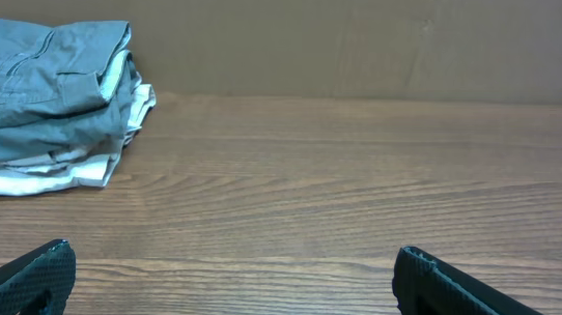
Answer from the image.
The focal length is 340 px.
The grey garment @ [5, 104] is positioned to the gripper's left.
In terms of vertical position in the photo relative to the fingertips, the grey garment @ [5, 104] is further up.
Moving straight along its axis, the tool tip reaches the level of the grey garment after 248 millimetres.
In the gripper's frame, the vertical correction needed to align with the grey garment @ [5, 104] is 43 millimetres down.
